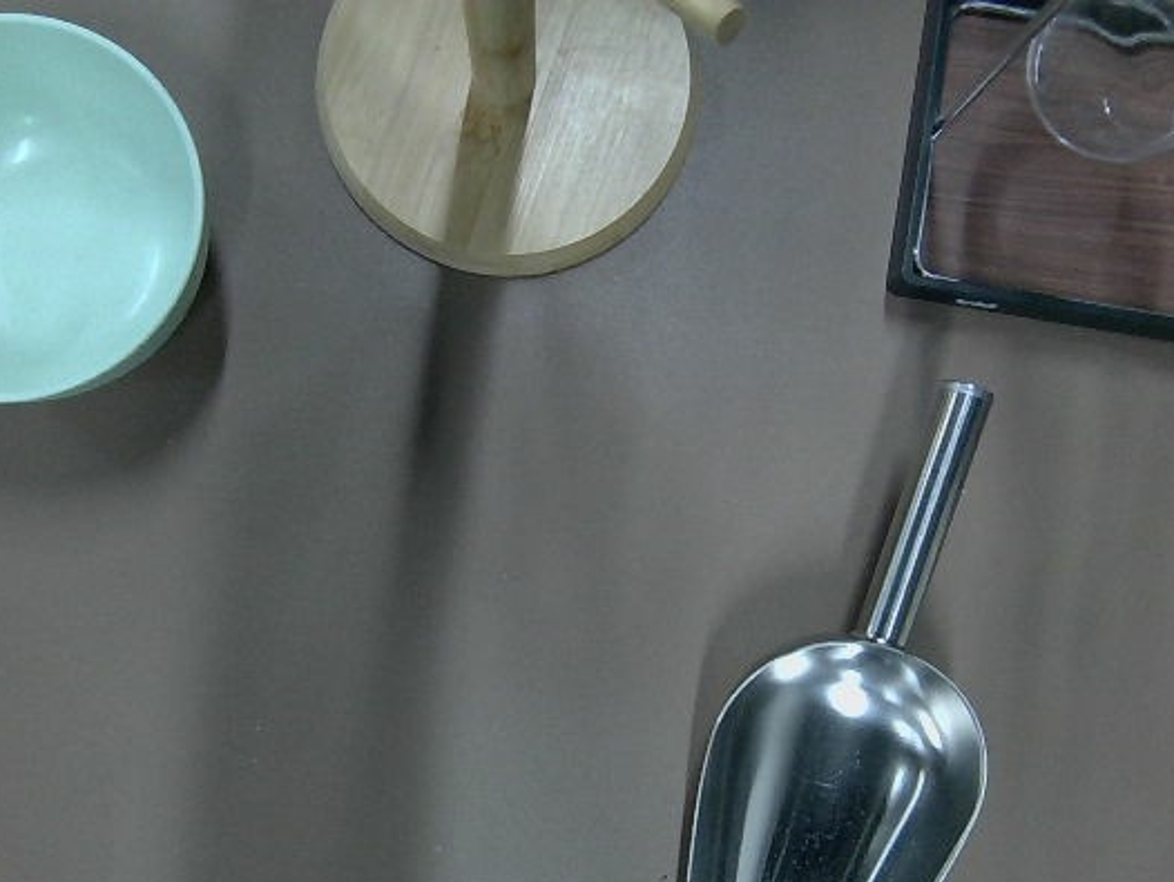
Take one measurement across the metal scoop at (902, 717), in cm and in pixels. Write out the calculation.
True size ~ 7.8 cm
Endpoints: (786, 654), (984, 762)
Size in pixels = sqrt((984 - 786)**2 + (762 - 654)**2) = 226 px
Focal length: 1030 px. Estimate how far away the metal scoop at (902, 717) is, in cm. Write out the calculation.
Distance = focal length * true size / size in pixels = 1030 * 7.8 / 226 = 35.5 cm
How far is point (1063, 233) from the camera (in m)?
0.408
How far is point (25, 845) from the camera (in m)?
0.389
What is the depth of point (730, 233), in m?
0.410
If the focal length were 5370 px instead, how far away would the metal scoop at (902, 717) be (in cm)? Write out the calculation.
Distance = focal length * true size / size in pixels = 5370 * 7.8 / 226 = 185.3 cm
